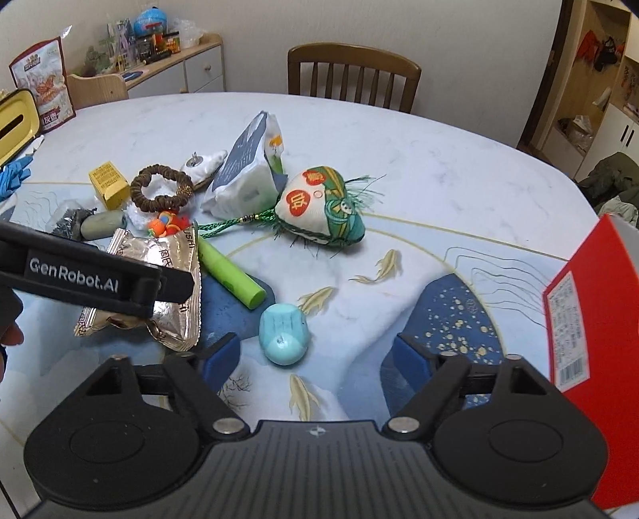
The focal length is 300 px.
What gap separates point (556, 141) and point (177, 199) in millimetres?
3055

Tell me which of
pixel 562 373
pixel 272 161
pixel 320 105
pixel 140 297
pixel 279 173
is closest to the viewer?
pixel 140 297

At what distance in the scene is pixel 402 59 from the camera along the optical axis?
77.2 cm

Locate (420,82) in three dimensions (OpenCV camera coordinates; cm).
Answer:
(39.4, -69.8, 93.3)

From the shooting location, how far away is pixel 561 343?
0.17m

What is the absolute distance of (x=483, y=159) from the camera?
0.38 m

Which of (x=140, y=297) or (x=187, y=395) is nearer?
(x=187, y=395)

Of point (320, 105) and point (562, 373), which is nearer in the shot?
point (562, 373)

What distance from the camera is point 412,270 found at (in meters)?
0.24

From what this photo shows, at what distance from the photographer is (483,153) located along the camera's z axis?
399 millimetres

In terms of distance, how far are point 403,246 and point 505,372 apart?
0.19m

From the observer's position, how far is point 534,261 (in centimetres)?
25.6

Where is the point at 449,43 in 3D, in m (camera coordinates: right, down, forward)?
(0.480, -0.811, 0.780)

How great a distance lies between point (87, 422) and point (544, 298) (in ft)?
1.05

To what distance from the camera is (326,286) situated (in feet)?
0.73

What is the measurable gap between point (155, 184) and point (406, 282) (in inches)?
9.77

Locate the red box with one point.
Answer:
(591, 315)

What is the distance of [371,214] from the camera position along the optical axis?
278 millimetres
